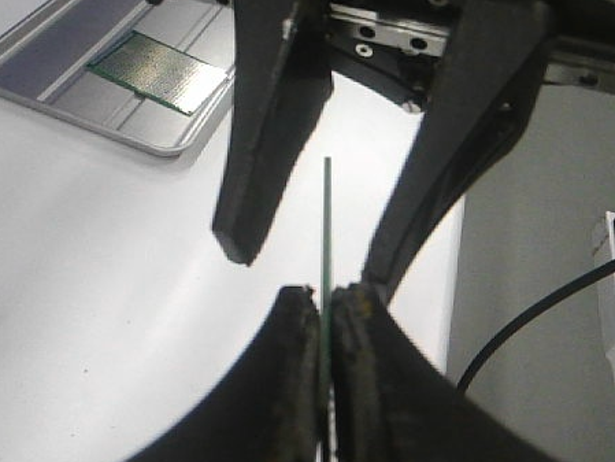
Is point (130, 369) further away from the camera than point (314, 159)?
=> no
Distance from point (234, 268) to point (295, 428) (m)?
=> 0.30 m
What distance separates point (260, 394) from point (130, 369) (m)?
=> 0.25 m
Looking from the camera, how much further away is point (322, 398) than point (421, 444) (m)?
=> 0.03 m
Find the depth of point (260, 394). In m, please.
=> 0.08 m
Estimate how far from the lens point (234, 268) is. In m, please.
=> 0.38 m
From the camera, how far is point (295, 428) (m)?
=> 0.08 m
